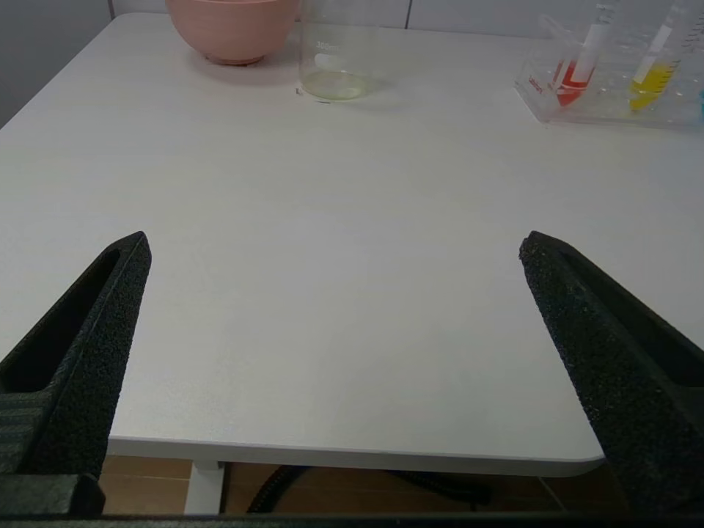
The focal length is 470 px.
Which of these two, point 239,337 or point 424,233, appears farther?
point 424,233

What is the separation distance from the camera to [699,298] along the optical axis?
12.64 inches

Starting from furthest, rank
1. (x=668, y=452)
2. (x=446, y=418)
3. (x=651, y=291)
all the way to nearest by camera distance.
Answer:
(x=651, y=291), (x=446, y=418), (x=668, y=452)

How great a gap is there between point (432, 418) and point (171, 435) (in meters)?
0.125

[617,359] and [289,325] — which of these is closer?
[617,359]

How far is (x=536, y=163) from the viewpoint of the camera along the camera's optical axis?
0.419 m

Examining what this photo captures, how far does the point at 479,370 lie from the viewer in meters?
0.260

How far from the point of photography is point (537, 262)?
11.8cm

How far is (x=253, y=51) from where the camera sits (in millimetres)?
490

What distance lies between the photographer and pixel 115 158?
1.184 feet

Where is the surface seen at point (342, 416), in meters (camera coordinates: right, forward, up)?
(-0.005, 0.231, -0.074)

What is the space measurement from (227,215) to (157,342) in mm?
113

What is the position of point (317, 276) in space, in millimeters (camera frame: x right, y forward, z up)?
(-22, 295, -8)

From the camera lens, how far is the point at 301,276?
29.3 cm

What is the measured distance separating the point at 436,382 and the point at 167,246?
0.184 m

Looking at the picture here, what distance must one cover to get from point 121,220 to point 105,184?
0.152ft

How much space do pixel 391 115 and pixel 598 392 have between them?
39.9 cm

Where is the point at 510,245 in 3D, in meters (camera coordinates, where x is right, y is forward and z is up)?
(0.108, 0.338, 0.013)

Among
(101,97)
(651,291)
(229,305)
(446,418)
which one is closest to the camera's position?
(446,418)

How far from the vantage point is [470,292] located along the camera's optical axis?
0.300m

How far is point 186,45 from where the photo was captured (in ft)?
1.769

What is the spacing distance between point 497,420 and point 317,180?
21.5 cm

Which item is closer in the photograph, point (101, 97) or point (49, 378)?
point (49, 378)
